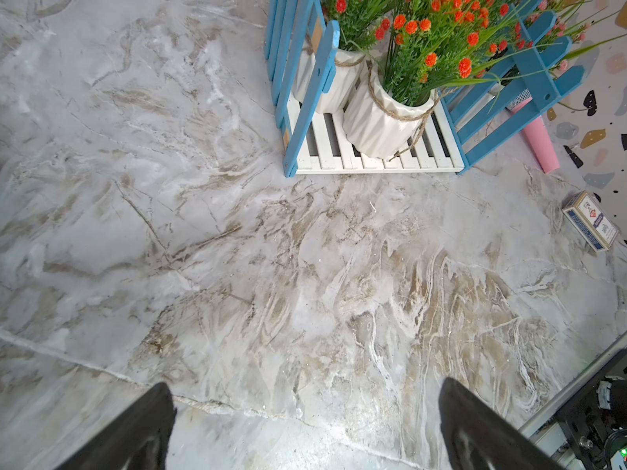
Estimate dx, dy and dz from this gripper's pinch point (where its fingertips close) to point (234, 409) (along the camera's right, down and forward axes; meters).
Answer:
(-0.071, 0.098, 0.144)

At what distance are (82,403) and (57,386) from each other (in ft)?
0.078

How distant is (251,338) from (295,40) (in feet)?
0.904

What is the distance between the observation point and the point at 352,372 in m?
0.281

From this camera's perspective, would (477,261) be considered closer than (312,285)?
No

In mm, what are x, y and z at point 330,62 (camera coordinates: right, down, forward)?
(12, -117, 197)

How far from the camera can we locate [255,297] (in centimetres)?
27.6

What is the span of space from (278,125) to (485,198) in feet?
1.116

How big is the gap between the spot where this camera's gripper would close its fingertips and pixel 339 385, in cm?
20.4

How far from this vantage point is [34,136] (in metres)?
0.263

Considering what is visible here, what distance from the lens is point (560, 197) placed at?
495mm

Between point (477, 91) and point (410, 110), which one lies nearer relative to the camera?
point (410, 110)

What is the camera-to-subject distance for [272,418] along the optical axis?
245mm

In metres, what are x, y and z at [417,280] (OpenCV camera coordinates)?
(0.134, 0.056, 0.344)

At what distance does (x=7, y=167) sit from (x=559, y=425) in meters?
0.677

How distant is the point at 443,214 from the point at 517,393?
0.764 ft

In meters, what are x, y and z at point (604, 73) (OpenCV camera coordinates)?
(0.546, -0.283, 0.523)

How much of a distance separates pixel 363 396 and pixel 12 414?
299 millimetres

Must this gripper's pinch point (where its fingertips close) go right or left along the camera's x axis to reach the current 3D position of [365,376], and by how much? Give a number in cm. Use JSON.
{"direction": "right", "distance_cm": 5.8}

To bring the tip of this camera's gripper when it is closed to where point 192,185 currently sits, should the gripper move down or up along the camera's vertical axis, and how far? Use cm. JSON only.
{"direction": "up", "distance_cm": 10.4}

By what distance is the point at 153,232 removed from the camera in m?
0.267

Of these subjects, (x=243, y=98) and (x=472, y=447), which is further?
(x=243, y=98)

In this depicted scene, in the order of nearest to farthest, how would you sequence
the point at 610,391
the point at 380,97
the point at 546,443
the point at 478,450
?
the point at 478,450 → the point at 380,97 → the point at 546,443 → the point at 610,391

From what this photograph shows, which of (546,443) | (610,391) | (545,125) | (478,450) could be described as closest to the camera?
(478,450)

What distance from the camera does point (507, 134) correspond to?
0.347 metres

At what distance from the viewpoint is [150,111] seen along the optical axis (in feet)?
1.011

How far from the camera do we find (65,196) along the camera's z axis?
0.832ft
